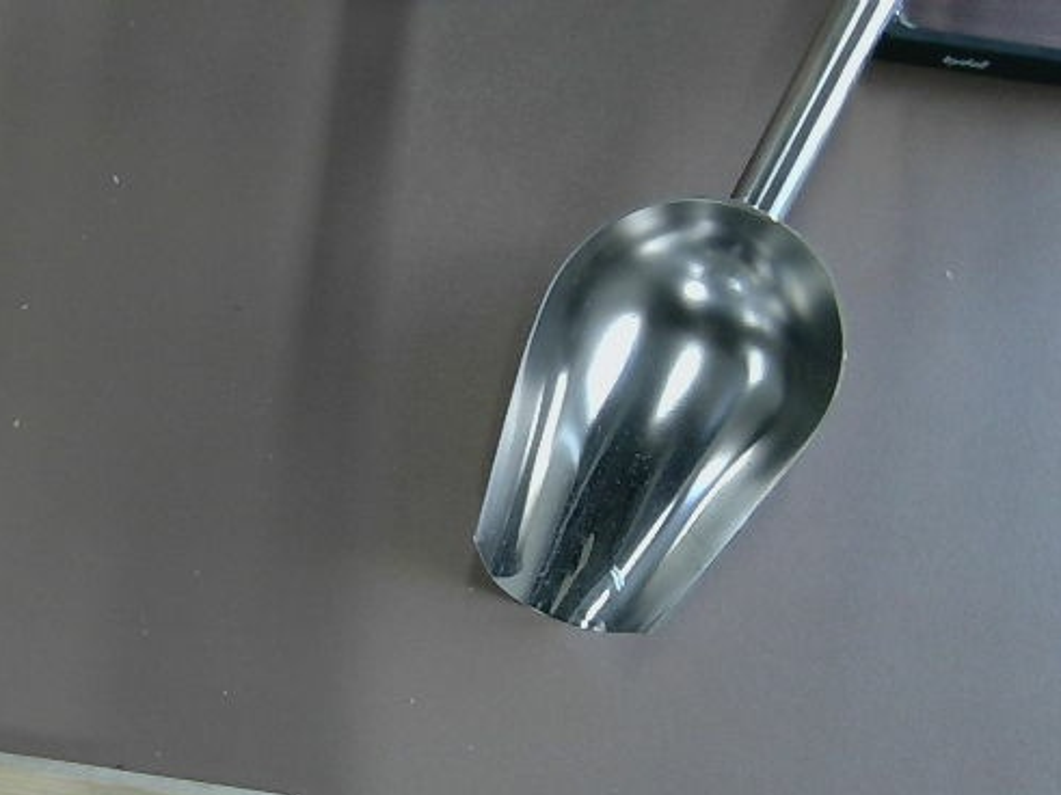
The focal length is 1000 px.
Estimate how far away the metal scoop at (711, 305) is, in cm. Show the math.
Physical size ≈ 8.9 cm
Edge pixels: (570, 258), (840, 348)
Size in the image = √((840 - 570)² + (348 - 258)²) = 285 px
Depth = focal length × physical size / size in the image = 1000 × 8.9 / 285 = 31.2 cm
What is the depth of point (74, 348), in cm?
36.5
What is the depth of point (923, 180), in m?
0.355
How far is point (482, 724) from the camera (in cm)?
35.7
